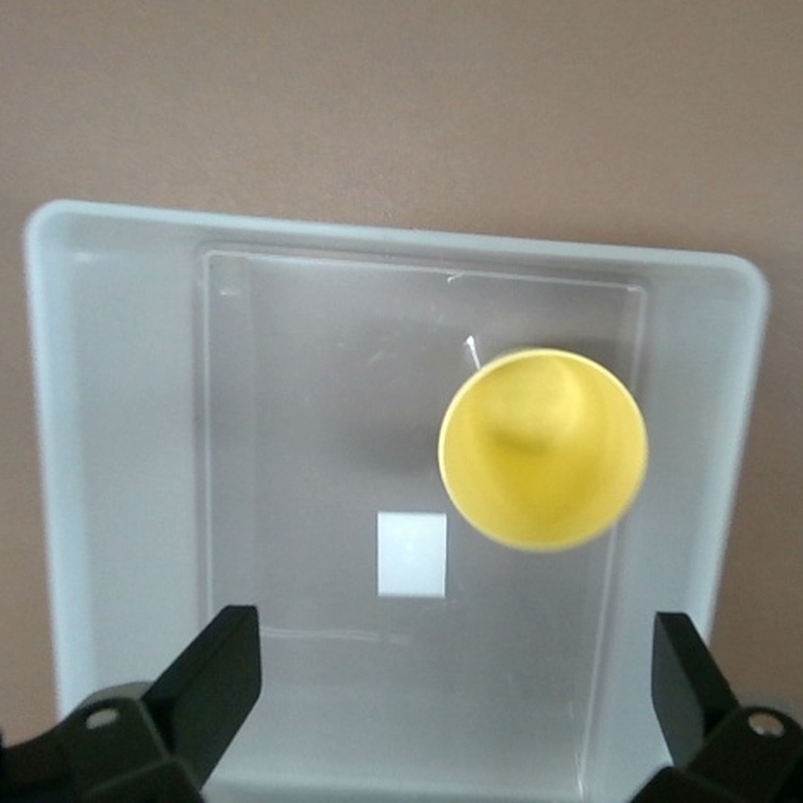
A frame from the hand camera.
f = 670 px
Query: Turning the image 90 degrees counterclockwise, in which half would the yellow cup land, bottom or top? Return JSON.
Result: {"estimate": "top"}
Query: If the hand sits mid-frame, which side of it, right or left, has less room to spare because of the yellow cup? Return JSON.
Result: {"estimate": "right"}
